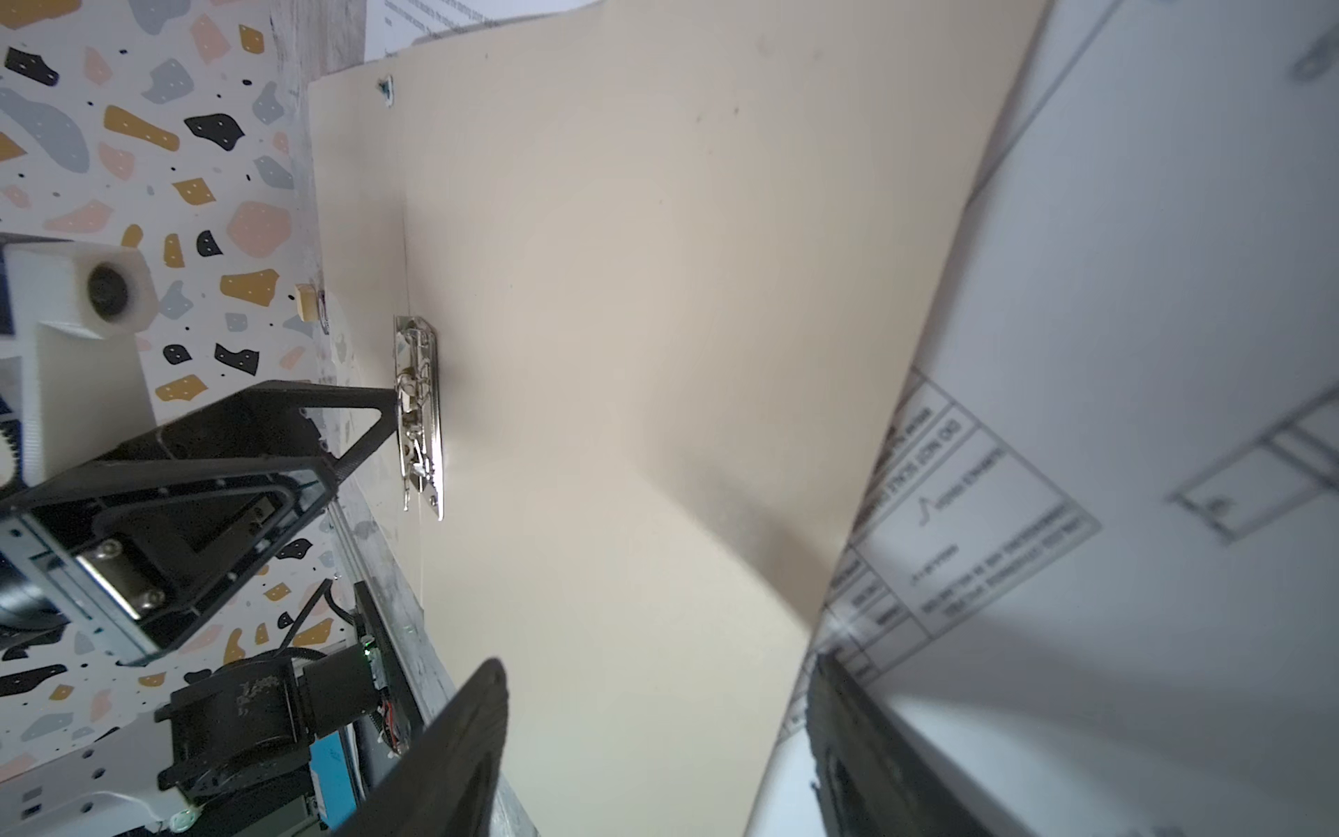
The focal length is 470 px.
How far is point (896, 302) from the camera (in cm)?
7.3
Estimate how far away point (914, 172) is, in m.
0.068
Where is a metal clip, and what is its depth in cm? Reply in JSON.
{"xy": [415, 338], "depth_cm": 22.8}
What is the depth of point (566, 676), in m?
0.173
